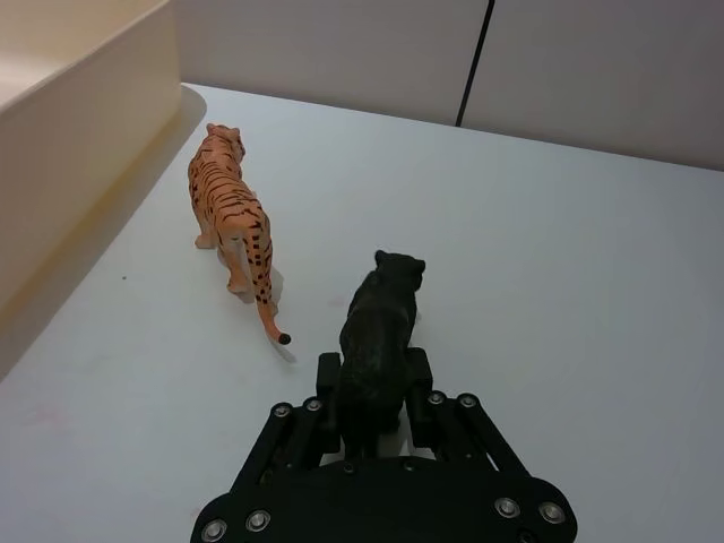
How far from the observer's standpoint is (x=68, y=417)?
16.5 centimetres

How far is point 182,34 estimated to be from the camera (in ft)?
1.15

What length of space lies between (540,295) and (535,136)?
0.640ft

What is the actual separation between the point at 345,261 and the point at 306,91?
0.660 feet

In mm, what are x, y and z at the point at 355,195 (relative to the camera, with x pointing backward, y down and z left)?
(-290, -50, 3)

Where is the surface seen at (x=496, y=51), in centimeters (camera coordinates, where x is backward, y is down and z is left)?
(-33.5, -16.7, -10.3)

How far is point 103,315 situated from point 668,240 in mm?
333

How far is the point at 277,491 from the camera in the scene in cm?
10.6

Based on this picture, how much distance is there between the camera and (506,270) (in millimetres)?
254

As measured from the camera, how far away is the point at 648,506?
166 millimetres

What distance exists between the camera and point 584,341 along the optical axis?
22.2 centimetres

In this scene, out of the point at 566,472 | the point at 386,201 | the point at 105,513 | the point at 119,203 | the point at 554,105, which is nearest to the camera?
the point at 105,513

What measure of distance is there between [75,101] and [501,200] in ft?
0.82

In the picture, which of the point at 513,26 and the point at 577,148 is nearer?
the point at 513,26

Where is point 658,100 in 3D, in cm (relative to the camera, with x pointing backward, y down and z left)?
(-33.7, -13.2, -22.8)

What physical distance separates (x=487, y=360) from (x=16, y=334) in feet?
0.68

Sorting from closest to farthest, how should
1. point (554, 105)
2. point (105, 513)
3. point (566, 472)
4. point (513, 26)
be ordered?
1. point (105, 513)
2. point (566, 472)
3. point (513, 26)
4. point (554, 105)

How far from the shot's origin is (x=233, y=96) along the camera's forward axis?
1.195ft

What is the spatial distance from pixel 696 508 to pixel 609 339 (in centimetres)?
7.9

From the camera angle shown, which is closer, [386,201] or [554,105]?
[386,201]

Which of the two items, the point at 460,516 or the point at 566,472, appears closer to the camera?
the point at 460,516

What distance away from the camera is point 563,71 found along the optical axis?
334 mm

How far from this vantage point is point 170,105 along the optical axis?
0.995 ft
